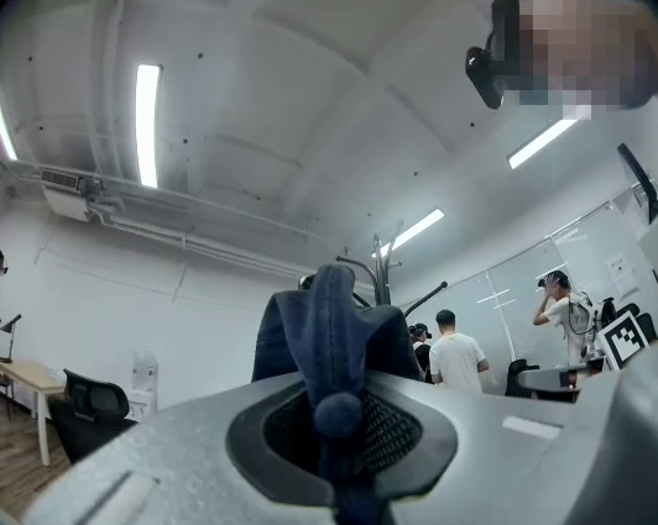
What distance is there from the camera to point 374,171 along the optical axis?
2.702 m

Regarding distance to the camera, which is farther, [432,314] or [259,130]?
[432,314]

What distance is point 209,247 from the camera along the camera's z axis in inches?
95.00

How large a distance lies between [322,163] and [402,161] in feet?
3.926

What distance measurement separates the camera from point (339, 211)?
11.248ft

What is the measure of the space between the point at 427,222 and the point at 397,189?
3.279 feet

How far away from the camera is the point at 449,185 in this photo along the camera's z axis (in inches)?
109.61

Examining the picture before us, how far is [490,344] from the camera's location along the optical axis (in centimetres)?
210.1

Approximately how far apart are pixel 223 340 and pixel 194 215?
2040mm

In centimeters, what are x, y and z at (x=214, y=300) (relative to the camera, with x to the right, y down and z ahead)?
(-171.7, 55.2, 251.8)

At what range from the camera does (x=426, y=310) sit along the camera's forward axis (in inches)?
126.93

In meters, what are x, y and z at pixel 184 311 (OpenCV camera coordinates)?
(-2.033, 0.662, 2.205)

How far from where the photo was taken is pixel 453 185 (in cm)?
276.8

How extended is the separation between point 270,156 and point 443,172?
2663mm

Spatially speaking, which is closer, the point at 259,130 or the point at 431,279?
the point at 259,130

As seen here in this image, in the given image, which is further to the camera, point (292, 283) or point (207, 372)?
point (292, 283)

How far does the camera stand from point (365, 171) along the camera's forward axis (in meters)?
2.710
